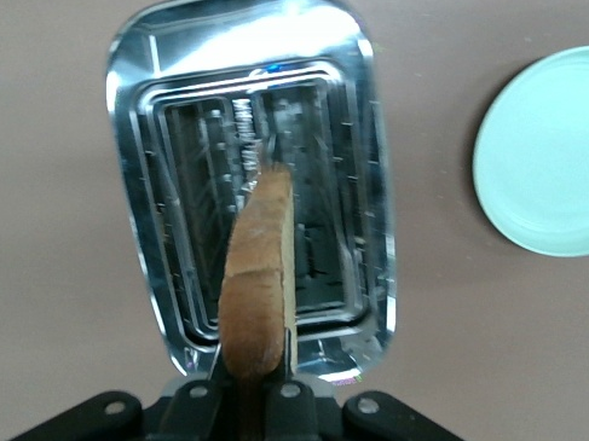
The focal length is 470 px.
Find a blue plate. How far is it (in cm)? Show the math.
Location: (572, 144)
Edges: (570, 50), (570, 255)
Apparent span = 255 − 50 = 205 px
True span ≈ 19.7 cm
Depth = focal length × true span / apparent span = 470 × 19.7 / 205 = 45.2 cm
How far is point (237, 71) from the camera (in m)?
0.249
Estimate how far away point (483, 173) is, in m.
0.438
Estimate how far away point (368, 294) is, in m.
0.286
